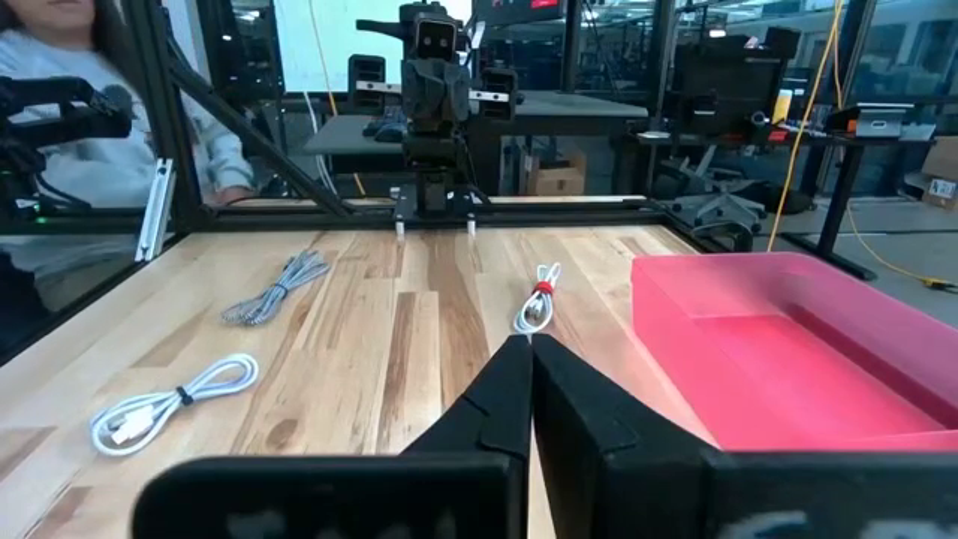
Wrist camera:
> Are my fingertips within 41 inches of the pink tray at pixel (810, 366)? Answer yes or no.
yes
